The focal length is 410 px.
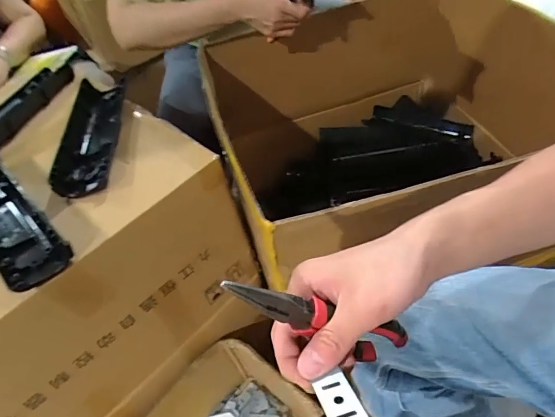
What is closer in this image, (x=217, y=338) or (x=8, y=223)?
(x=8, y=223)

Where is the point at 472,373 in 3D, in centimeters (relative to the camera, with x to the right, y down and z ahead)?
(19.5, 16.5, 41.1)

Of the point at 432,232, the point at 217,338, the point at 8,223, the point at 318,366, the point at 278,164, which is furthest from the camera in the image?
the point at 278,164

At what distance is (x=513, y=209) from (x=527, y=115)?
62.5cm

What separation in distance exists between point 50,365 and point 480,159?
0.90 metres

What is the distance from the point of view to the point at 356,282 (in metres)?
0.26

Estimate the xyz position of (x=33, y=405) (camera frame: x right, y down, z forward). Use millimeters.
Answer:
(-293, 236, 493)

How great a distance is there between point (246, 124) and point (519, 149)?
1.935 feet

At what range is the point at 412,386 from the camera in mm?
457

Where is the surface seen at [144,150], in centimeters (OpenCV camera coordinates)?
(-17.9, -7.8, 55.3)

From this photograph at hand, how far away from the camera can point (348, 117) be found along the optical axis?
1.04 metres

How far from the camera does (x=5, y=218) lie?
1.613 ft

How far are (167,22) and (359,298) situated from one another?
0.67 m

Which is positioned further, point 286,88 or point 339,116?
point 286,88

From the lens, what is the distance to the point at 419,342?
0.42 m

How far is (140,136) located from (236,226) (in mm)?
190

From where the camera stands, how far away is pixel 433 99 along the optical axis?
102.3cm

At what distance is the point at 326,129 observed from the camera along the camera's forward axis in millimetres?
1037

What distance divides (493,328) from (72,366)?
484 mm

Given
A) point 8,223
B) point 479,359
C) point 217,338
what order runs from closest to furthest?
point 479,359
point 8,223
point 217,338

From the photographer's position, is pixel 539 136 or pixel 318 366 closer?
pixel 318 366

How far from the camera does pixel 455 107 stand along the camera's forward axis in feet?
3.03

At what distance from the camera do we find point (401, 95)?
1043 millimetres
